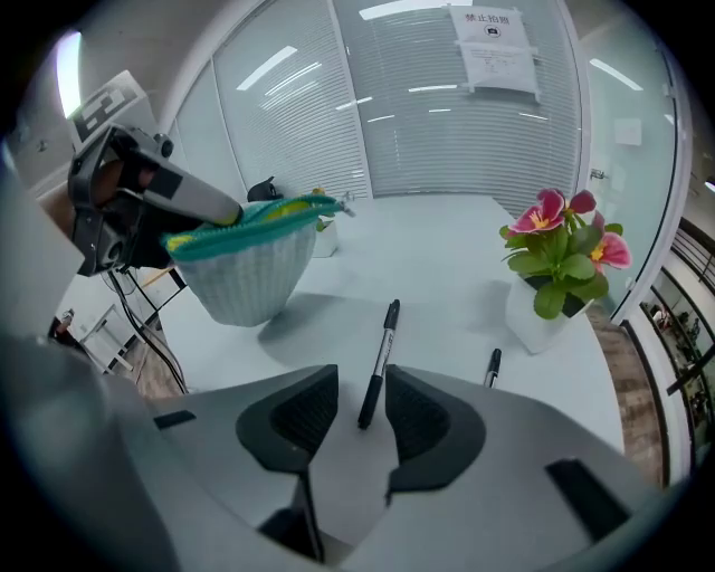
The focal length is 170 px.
[request] How far away does the surface at <219, 364> sit from the point where this was shot?
[reply] 7.1 in.
[request] Estimate how far the table at pixel <447, 258> lies from the black pen at pixel <379, 363> in the physical scene.
[reply] 8.9 in.
[request] whats closer to the camera the table at pixel <447, 258> or the black pen at pixel <379, 363>
[reply] The black pen.
